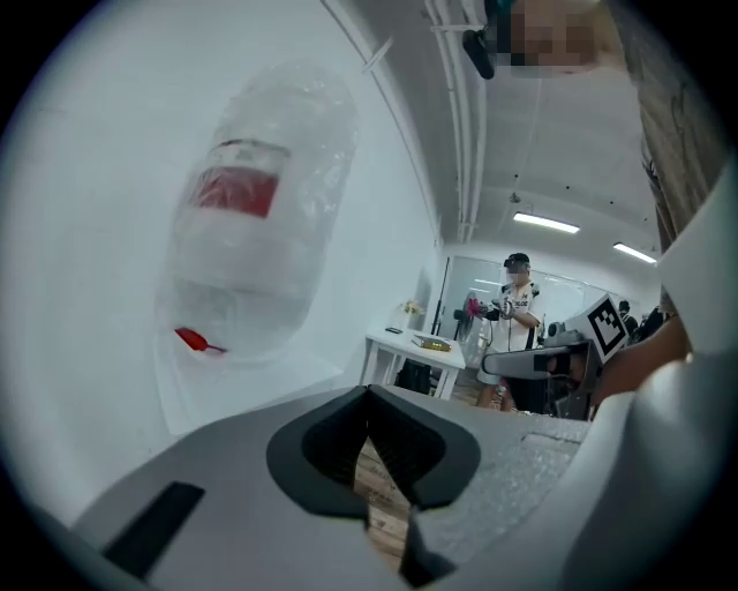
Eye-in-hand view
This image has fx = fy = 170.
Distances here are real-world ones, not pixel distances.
**What is the direct line distance between the spot at pixel [436, 185] and the spot at pixel [432, 169]? Reply in plain English.**
It's about 0.34 meters.

**Compared with the spot at pixel [432, 169], is the spot at pixel [370, 147] farther from the camera?**
no

**How far into the scene is the spot at pixel [496, 232], counting from the camera? Reply in plain English.**
Close to 3.30 meters.

**Camera distance of the spot at pixel [436, 185]? Reply in plain English.**
2.16 meters.

